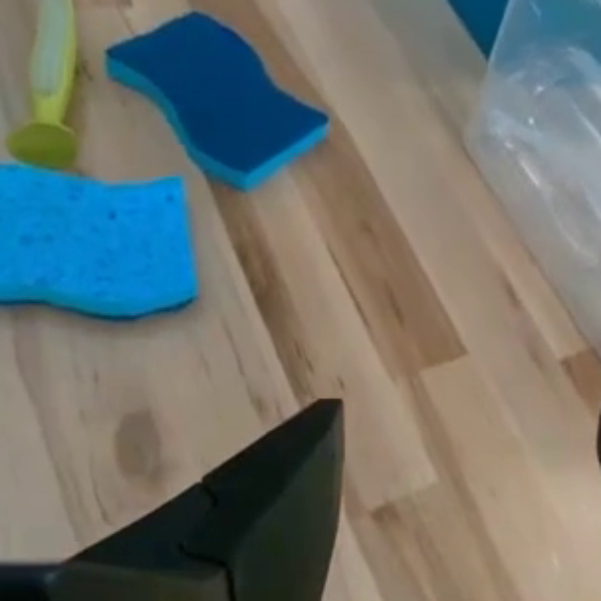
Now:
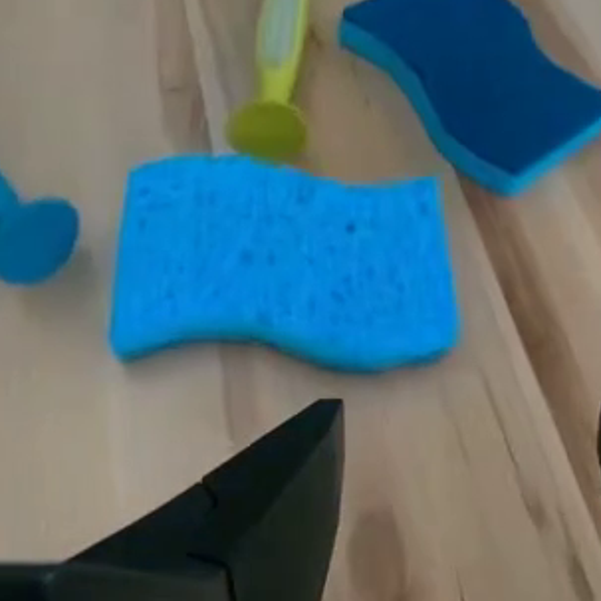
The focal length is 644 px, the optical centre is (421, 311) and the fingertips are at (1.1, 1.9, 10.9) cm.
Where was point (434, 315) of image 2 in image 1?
[180, 275]
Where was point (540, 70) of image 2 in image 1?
[269, 95]
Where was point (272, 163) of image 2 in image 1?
[47, 169]
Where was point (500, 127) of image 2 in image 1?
[237, 138]
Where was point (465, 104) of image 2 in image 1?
[207, 121]
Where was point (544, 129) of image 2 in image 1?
[271, 139]
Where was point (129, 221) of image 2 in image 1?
out of view
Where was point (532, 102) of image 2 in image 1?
[262, 118]
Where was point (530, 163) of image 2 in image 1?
[260, 164]
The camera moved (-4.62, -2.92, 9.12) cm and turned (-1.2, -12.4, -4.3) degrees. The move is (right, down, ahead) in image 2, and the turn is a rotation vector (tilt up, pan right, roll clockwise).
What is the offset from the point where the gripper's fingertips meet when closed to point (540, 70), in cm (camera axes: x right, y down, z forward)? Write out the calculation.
Same point in image 1: (269, 95)
Lens distortion: small
Corrected for the turn = (269, 95) rotated by (1.2, 12.4, 4.3) degrees = (427, 80)
Disparity in x = 427 − 540 = -113 px
Pixels from centre = 427 − 421 = 6 px
Depth = (focal length × move right − pixels from centre × move ahead) ÷ disparity = (644 × (-4.62) − 6 × 9.12) ÷ (-113) = (-2975.28 − 54.72) ÷ (-113) = -3030 ÷ (-113) = 26.8 cm
Right of the camera = (x − centre x) × depth ÷ focal length = (540 − 421) × 26.8 ÷ 644 = 5.0 cm
Down from the camera = (y − centre y) × depth ÷ focal length = (70 − 311) × 26.8 ÷ 644 = -10.0 cm
From the fingertips = (right, down, depth) − fingertips = (5.0, -10.0, 26.8) − (1.1, 1.9, 10.9) = (3.9, -11.9, 15.9) cm
Would closing now pinch that exact spot? no
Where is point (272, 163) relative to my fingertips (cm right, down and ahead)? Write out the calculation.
Same point in image 1: (47, 169)
Lens distortion: too large to triangulate
Estimated depth ≈ 21.9 cm
Right of the camera = (x − centre x) × depth ÷ focal length = (272 − 421) × 21.9 ÷ 644 = -5.1 cm
Down from the camera = (y − centre y) × depth ÷ focal length = (163 − 311) × 21.9 ÷ 644 = -5.0 cm
From the fingertips = (right, down, depth) − fingertips = (-5.1, -5.0, 21.9) − (1.1, 1.9, 10.9) = (-6.2, -6.9, 11.0) cm
Would closing now pinch that exact spot? no
